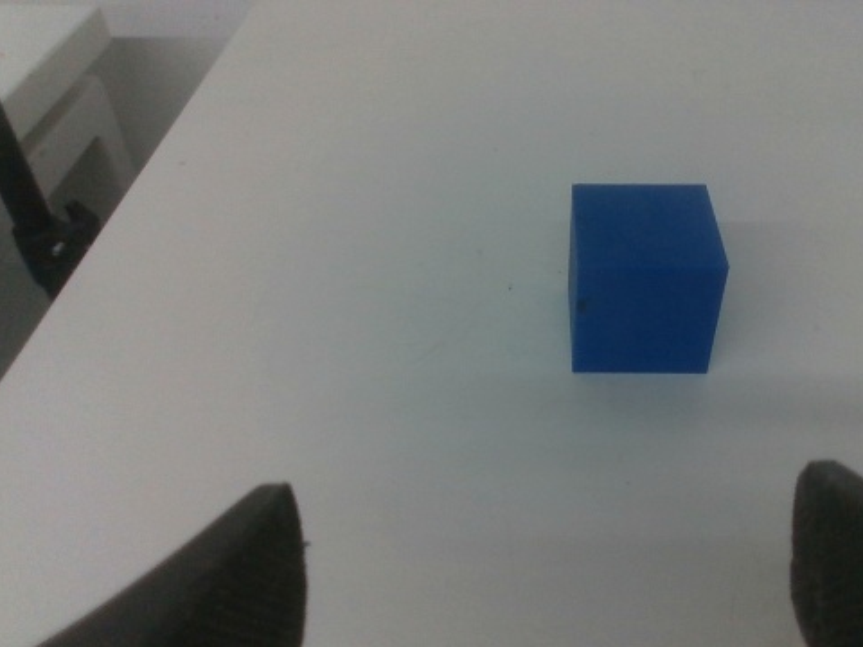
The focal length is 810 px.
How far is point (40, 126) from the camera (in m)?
0.506
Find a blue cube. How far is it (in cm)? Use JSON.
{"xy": [648, 279], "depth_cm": 25.7}
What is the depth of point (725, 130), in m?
0.415
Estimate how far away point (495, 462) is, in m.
0.260
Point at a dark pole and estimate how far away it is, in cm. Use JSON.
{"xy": [6, 162], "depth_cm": 42.4}
